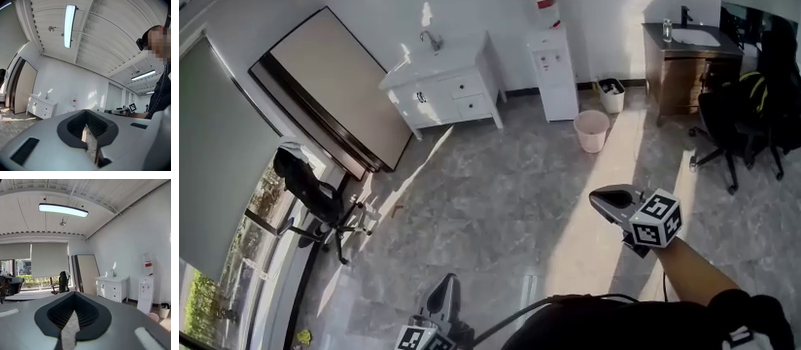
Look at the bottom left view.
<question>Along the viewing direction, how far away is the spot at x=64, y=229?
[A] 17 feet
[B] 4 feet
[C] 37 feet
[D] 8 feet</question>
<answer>D</answer>
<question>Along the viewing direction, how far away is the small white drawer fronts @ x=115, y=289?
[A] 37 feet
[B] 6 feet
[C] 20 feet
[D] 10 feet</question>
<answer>B</answer>
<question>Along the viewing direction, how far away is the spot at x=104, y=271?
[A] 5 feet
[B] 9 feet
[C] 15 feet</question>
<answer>B</answer>
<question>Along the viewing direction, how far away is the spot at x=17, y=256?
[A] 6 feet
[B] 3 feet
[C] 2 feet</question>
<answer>A</answer>
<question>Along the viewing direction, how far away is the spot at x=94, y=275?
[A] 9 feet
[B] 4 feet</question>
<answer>A</answer>
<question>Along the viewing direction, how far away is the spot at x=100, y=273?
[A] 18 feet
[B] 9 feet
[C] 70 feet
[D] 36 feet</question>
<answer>B</answer>
